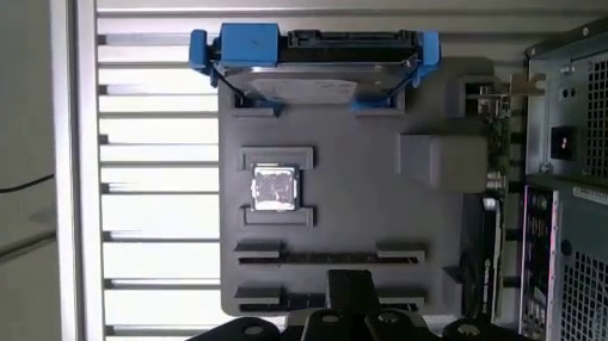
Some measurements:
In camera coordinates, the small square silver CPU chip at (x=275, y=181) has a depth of 35.7cm.
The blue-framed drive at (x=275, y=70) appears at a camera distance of 22.4cm.
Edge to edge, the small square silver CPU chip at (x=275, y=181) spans 3.5cm.
